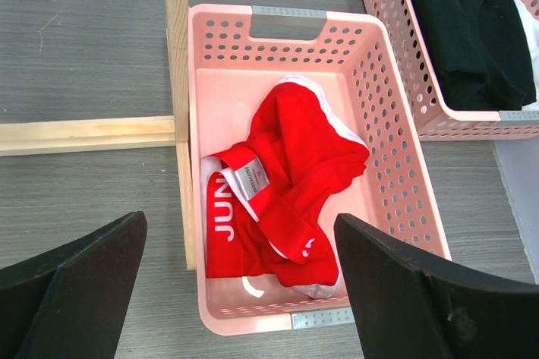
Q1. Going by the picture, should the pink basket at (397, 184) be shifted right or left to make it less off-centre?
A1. left

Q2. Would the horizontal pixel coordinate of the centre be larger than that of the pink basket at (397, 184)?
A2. no

